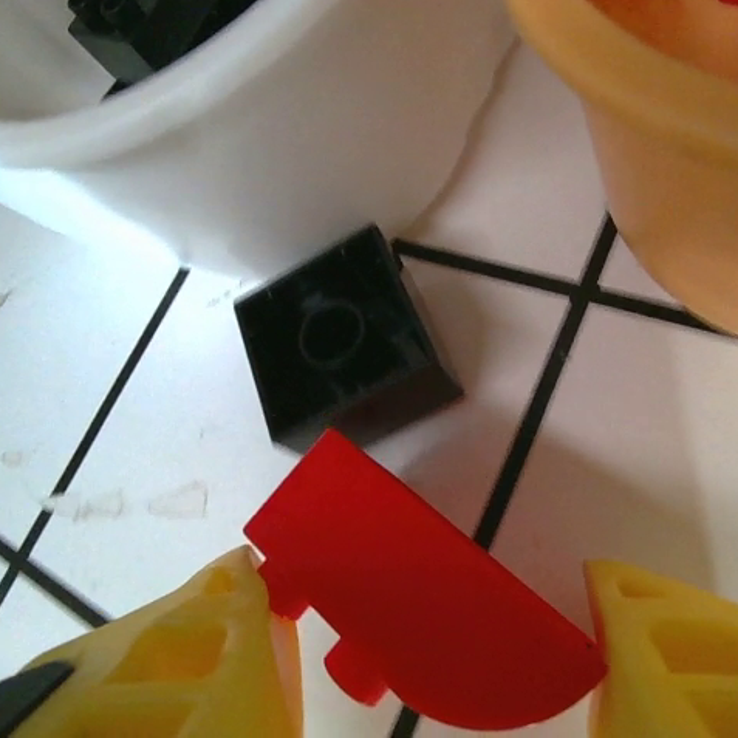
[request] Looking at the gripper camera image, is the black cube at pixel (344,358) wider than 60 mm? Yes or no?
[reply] No
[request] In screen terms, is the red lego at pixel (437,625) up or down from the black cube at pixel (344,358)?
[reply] Down
